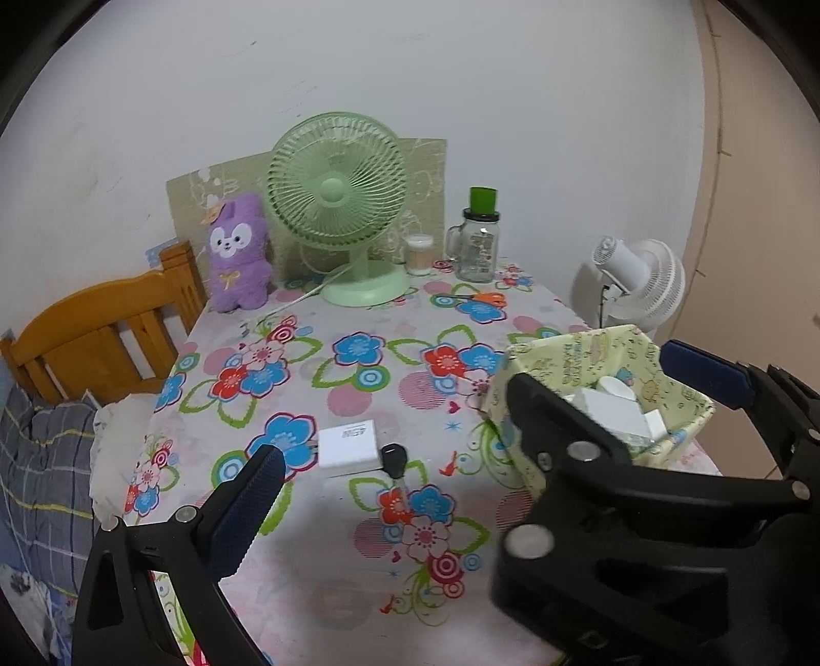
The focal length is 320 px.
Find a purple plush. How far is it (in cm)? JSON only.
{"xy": [239, 256], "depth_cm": 48.3}
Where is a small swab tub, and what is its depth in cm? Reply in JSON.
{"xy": [419, 255], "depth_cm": 60.6}
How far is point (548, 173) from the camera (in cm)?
63.1
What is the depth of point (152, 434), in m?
0.299
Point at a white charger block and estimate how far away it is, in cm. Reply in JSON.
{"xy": [349, 446], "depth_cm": 27.6}
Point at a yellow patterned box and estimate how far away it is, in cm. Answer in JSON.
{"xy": [564, 354], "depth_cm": 29.7}
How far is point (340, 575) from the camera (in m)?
0.205
